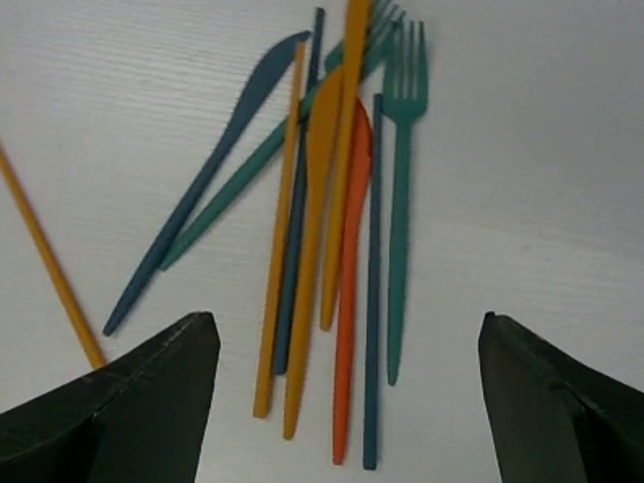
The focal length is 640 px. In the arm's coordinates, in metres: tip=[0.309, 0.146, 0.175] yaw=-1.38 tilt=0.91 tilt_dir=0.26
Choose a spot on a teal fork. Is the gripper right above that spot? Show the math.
Teal fork: pixel (406, 80)
Going straight down, the gripper lands at: (379, 299)
Gap right in the image ≈ 0.015 m
Gap up in the image ≈ 0.109 m
Image right, in the arm's axes = (cos(yaw), sin(yaw)) = (cos(-1.38), sin(-1.38)) = (0.190, -0.982)
Image up, in the arm's axes = (-sin(yaw), cos(yaw)) = (0.982, 0.190)
Move = gap right · image right + gap up · image up = 0.015 · (0.190, -0.982) + 0.109 · (0.982, 0.190) = (0.110, 0.006) m
Target = tip + move = (0.309, 0.146) + (0.110, 0.006) = (0.419, 0.152) m
Length of the move = √(0.110² + 0.006²) = 0.110 m
Lined up (within 0.02 m)? 0.110 ≥ 0.02, so no
